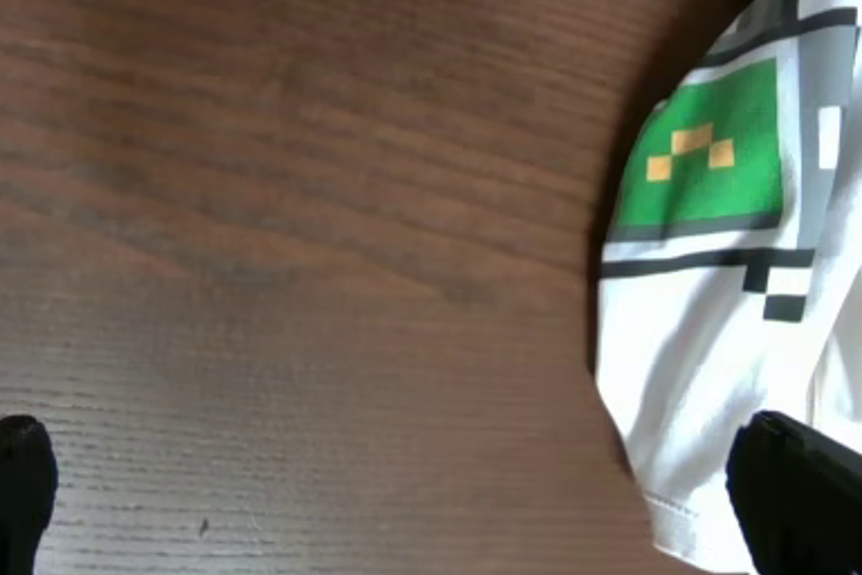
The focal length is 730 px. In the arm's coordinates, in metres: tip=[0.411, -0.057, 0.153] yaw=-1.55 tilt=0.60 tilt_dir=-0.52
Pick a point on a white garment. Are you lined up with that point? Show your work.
White garment: pixel (791, 304)
Going straight down, the gripper lands at: (233, 315)
Error right in the picture ~ 0.170 m
Error up in the picture ~ 0.006 m
Picture right, in the arm's axes = (cos(yaw), sin(yaw)) = (cos(-1.55), sin(-1.55)) = (0.021, -1.000)
Picture up, in the arm's axes = (-sin(yaw), cos(yaw)) = (1.000, 0.021)
Move = error right * picture right + error up * picture up = 0.170 * (0.021, -1.000) + 0.006 * (1.000, 0.021) = (0.010, -0.170) m
New position = tip + move = (0.411, -0.057) + (0.010, -0.170) = (0.421, -0.227) m
Length of the move = sqrt(0.010**2 + (-0.170)**2) = 0.170 m
Lined up (within 0.02 m)? 0.170 >= 0.02, so no
